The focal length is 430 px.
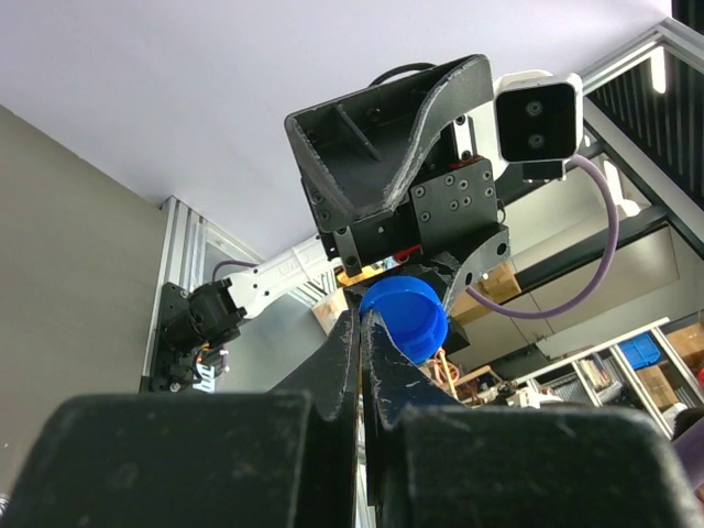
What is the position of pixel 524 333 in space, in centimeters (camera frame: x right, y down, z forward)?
(162.8, 67.6, 418.8)

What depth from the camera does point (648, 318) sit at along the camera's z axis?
373.2cm

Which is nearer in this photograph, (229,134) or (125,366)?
(125,366)

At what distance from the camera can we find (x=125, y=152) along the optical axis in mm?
748

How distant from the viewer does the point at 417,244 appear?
24.8 cm

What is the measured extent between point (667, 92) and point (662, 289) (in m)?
1.834

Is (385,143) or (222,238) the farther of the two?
(222,238)

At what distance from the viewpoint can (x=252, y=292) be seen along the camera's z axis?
0.609m

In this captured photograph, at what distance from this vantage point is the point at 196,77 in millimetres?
676

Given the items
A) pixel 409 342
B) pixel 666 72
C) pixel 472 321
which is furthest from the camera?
pixel 472 321

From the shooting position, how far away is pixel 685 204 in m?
3.007

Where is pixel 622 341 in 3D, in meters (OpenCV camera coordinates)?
(2.127, 0.618, 3.425)

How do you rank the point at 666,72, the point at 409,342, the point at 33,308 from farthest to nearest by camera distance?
the point at 666,72, the point at 33,308, the point at 409,342

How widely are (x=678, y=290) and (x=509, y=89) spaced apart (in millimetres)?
4400

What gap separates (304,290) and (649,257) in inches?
138.28

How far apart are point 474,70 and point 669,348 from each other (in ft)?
12.719

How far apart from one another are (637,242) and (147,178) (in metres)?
3.701

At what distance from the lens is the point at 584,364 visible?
11.498 feet

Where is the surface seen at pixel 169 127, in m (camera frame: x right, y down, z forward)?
(-0.321, -0.235, 0.729)

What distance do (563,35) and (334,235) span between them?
74.0cm

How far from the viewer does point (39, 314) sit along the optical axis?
1.713 ft

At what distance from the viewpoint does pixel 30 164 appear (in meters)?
0.615

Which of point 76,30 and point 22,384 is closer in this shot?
point 22,384
